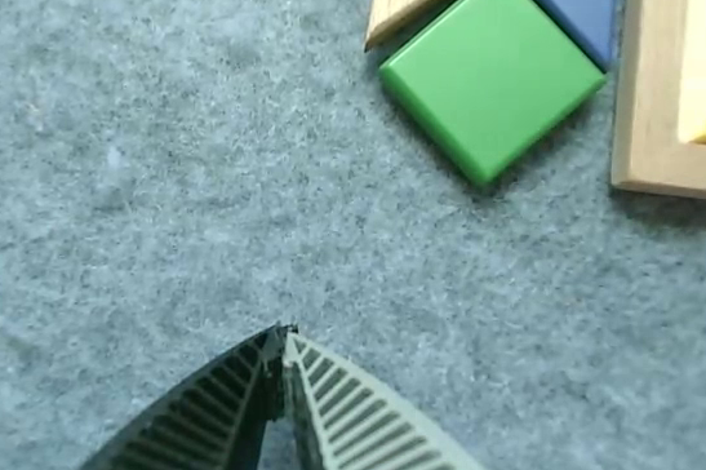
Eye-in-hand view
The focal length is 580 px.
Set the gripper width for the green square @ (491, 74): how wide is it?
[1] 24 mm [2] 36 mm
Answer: 2
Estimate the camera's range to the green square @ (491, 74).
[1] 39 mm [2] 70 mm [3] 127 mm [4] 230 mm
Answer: 3
